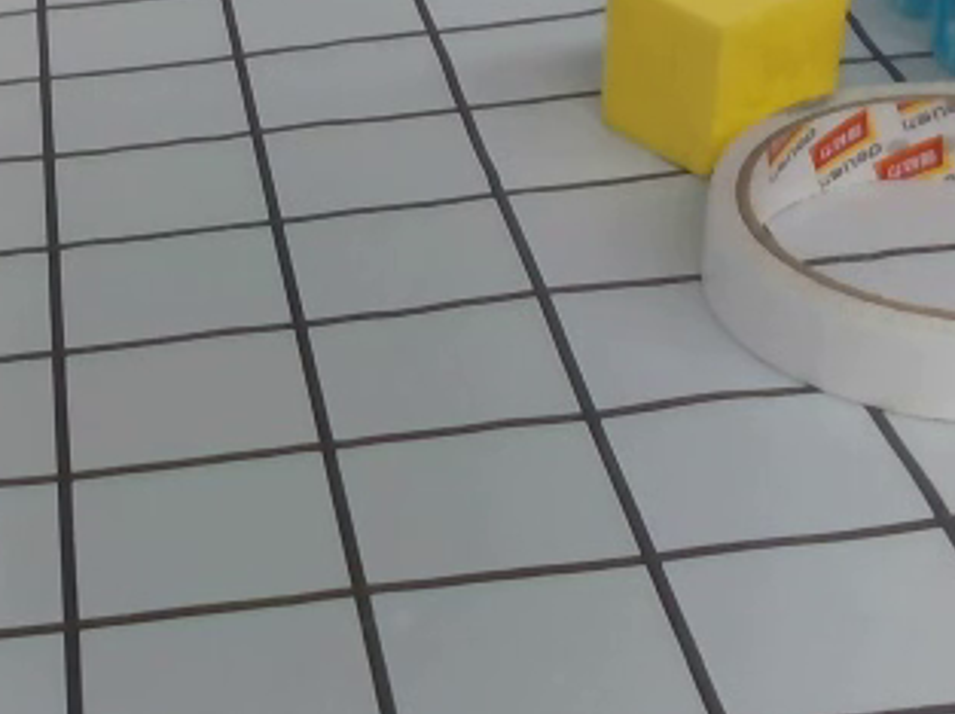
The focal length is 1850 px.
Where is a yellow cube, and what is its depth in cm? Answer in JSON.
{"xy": [715, 44], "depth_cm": 39.0}
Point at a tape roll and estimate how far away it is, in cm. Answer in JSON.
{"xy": [935, 334], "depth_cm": 33.1}
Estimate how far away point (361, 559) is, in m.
0.324
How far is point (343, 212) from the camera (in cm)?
41.5
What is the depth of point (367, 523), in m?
0.332
